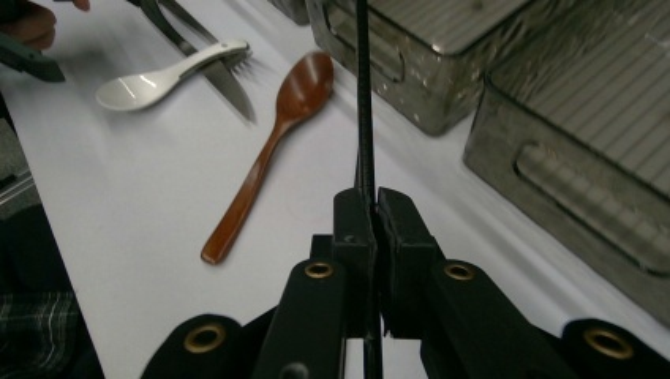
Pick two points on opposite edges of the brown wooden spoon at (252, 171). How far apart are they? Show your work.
Physical size ≈ 17.2 cm
Edge pixels: (202, 249), (327, 55)
Size in the image = √((327 - 202)² + (249 - 55)²) = 231 px
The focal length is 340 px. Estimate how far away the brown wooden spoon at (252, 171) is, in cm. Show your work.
Depth = focal length × physical size / size in the image = 340 × 17.2 / 231 = 25.3 cm
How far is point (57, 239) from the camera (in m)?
0.255
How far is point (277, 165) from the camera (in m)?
0.254
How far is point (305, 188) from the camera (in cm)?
24.1
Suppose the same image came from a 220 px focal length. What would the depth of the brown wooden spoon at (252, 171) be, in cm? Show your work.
Depth = focal length × physical size / size in the image = 220 × 17.2 / 231 = 16.4 cm
